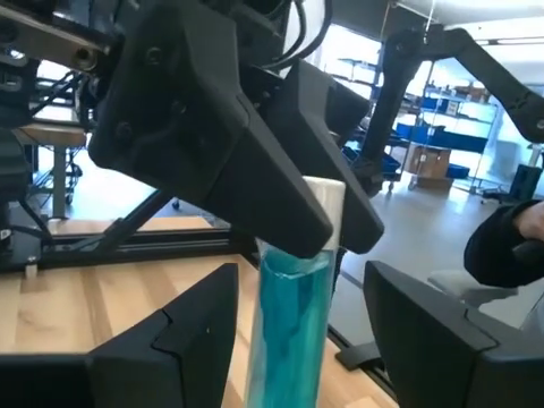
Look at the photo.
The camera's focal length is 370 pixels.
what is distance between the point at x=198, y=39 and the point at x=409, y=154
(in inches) 219.1
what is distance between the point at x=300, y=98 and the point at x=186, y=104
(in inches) 1.9
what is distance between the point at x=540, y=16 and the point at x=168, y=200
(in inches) 230.2
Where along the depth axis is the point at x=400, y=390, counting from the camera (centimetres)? 8.4
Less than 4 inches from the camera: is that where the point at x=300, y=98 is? nope
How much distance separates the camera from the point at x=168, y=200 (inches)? 21.1
